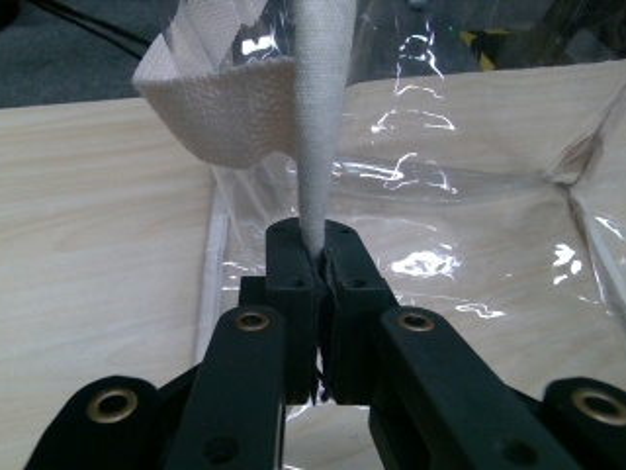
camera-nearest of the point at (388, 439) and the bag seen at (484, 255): The point at (388, 439).
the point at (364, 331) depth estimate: 8.1 cm.
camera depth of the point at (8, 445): 16.8 cm.
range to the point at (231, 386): 5.7 cm.
